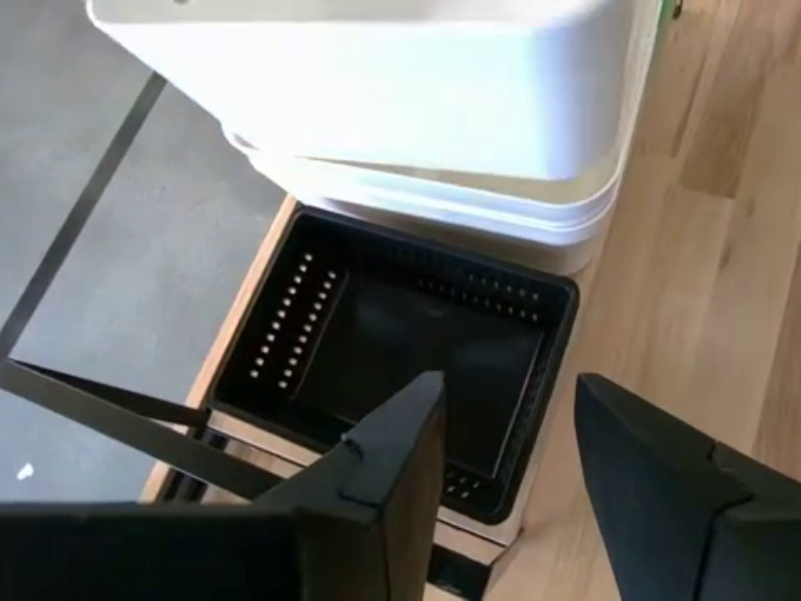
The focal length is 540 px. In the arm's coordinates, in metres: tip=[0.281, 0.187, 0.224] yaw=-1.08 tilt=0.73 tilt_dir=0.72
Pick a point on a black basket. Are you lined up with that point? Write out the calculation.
Black basket: at (379, 308)
Going straight down, the gripper lands at: (566, 470)
Error right in the picture ~ -0.105 m
Error up in the picture ~ 0.094 m
Picture right, in the arm's axes = (cos(yaw), sin(yaw)) = (cos(-1.08), sin(-1.08)) = (0.471, -0.882)
Picture up, in the arm's axes = (-sin(yaw), cos(yaw)) = (0.882, 0.471)
Move = error right * picture right + error up * picture up = -0.105 * (0.471, -0.882) + 0.094 * (0.882, 0.471) = (0.033, 0.137) m
New position = tip + move = (0.281, 0.187) + (0.033, 0.137) = (0.314, 0.324) m
Length of the move = sqrt(0.033**2 + 0.137**2) = 0.141 m
Lined up (within 0.02 m)? 0.141 >= 0.02, so no
